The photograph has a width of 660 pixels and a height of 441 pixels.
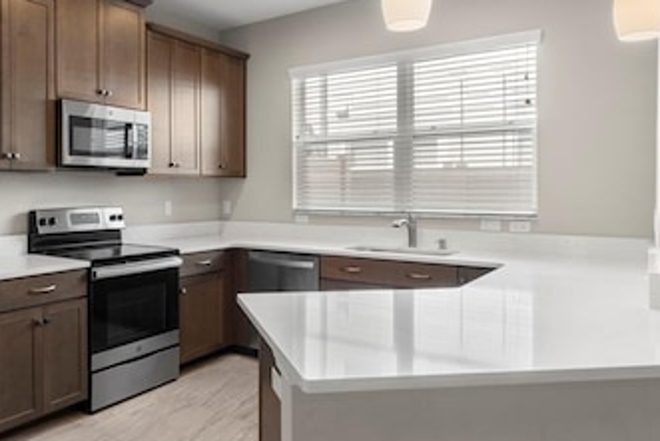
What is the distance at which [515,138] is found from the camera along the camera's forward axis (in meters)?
3.92

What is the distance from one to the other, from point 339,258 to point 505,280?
1358mm

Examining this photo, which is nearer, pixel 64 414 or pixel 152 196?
pixel 64 414

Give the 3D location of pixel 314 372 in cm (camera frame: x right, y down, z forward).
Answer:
(-4, 31, 116)

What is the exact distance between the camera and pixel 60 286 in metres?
2.79

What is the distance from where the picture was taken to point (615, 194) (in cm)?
366

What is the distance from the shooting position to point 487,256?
3.84m

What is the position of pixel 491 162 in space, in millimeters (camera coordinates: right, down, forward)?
(1027, -400, 3988)

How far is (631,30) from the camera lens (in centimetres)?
176

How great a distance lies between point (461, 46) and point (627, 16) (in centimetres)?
232

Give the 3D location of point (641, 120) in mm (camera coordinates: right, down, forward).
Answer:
(1712, -584, 3558)

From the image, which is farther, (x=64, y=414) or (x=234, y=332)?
(x=234, y=332)

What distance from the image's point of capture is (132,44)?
3507 millimetres

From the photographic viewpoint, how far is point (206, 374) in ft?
12.4

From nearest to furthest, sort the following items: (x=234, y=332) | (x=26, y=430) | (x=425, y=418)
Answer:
(x=425, y=418), (x=26, y=430), (x=234, y=332)

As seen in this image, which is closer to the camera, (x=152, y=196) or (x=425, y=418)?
(x=425, y=418)

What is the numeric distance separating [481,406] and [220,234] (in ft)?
11.8

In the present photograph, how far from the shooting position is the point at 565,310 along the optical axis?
1.96 m

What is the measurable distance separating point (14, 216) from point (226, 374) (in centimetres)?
175

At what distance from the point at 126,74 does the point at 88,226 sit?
3.48ft

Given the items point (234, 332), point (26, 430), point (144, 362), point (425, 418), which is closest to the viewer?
point (425, 418)

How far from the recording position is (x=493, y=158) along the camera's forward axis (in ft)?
13.1

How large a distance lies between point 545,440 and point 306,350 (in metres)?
0.78
